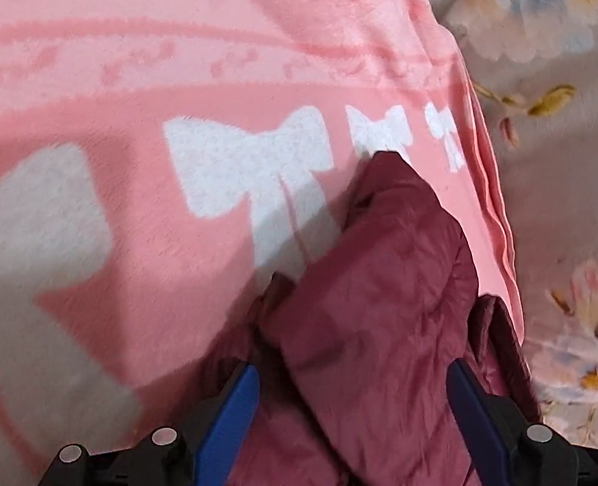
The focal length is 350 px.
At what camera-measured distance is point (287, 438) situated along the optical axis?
0.375 ft

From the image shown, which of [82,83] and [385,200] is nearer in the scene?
[82,83]

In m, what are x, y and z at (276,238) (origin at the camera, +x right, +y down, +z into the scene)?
(-0.010, -0.002, 0.152)

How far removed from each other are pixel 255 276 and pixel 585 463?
12.8cm

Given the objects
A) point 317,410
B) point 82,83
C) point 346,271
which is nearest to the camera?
point 82,83

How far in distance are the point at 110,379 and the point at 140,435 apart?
0.065 feet

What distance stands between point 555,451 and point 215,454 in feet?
0.268

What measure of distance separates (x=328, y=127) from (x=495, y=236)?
1.119 ft

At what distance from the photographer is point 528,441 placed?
0.191 feet

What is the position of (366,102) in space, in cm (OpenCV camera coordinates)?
(4.9, -10.9, 25.2)

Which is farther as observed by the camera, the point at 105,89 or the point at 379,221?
the point at 379,221

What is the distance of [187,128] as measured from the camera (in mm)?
126

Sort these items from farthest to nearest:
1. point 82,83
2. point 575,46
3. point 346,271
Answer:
1. point 575,46
2. point 346,271
3. point 82,83

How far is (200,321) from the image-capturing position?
0.371 ft

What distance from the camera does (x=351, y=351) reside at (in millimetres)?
134

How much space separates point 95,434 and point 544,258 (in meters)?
0.510

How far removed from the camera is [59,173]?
84mm

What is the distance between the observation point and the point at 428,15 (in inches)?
12.64

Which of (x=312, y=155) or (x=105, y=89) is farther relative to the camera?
(x=312, y=155)

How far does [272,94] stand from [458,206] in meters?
0.260

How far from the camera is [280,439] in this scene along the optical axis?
4.43 inches

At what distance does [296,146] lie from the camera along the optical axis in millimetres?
177

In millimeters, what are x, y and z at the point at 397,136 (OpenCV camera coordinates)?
(82, -92, 281)
